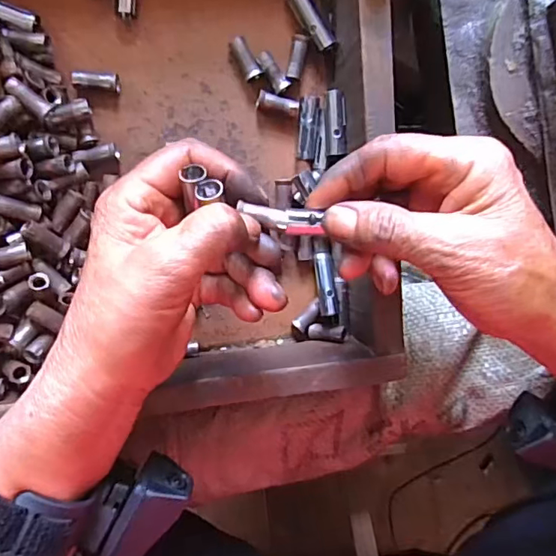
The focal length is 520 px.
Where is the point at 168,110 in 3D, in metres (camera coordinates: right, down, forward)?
(-0.066, -0.101, 0.315)

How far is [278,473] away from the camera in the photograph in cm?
36.3

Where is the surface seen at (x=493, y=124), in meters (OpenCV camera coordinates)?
(0.123, -0.088, 0.299)

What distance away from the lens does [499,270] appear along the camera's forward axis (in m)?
0.213

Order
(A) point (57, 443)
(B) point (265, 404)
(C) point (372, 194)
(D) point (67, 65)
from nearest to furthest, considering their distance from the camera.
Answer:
(A) point (57, 443) < (C) point (372, 194) < (D) point (67, 65) < (B) point (265, 404)

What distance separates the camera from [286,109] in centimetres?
31.5

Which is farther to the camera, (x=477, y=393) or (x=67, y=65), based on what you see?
(x=477, y=393)

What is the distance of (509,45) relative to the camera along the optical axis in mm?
287

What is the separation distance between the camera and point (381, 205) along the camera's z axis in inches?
9.12

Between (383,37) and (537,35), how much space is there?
0.084 m

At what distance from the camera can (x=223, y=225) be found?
0.212 metres

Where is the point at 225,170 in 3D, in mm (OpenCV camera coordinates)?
(-24, -49, 238)

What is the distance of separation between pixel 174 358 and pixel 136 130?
144mm

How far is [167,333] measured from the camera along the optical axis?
0.225m

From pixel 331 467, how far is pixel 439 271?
0.208 m

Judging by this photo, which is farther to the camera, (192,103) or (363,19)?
(192,103)

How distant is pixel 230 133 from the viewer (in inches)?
12.66

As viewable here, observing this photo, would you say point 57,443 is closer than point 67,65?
Yes

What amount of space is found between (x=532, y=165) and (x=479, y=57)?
6.8 centimetres

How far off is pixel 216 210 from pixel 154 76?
0.142 meters

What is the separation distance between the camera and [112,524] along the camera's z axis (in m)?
0.259

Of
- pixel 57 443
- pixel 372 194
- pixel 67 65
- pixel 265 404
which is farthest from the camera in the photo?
pixel 265 404

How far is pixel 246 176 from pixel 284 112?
0.313 ft
